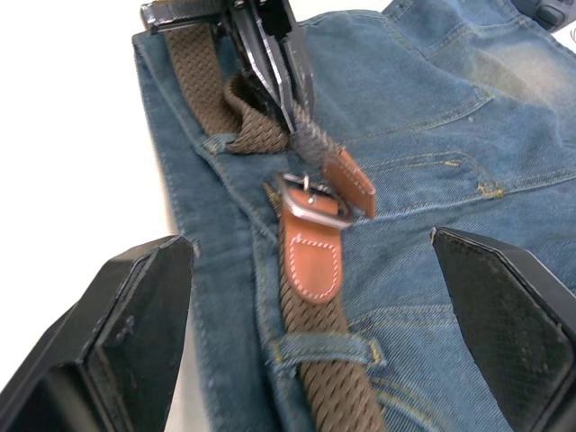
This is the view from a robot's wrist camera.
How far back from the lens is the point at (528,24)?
36.9 cm
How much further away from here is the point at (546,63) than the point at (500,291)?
27.6 cm
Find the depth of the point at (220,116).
21.3 cm
